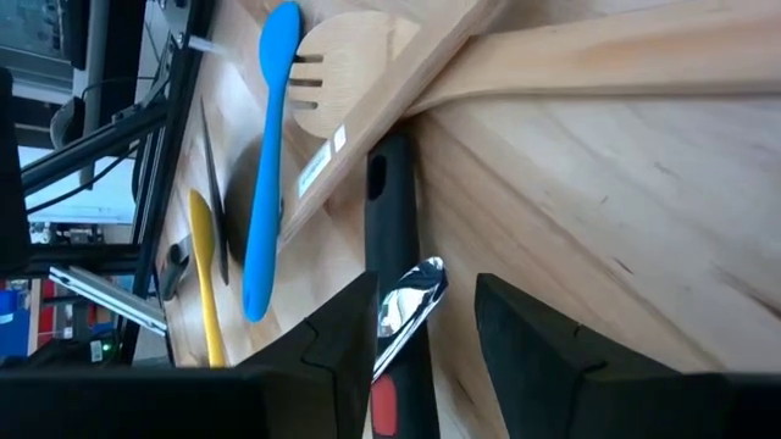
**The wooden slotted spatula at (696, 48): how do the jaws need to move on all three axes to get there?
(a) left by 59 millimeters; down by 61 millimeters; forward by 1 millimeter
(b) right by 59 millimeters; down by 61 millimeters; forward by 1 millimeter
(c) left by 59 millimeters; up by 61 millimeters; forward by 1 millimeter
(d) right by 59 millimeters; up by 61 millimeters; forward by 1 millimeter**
(d) right by 59 millimeters; up by 61 millimeters; forward by 1 millimeter

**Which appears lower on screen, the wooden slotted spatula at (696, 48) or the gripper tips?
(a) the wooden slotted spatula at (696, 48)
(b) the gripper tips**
(b) the gripper tips

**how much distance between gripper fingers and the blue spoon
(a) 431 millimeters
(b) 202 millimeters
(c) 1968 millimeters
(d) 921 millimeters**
(b) 202 millimeters

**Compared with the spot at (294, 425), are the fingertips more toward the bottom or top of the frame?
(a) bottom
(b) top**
(b) top

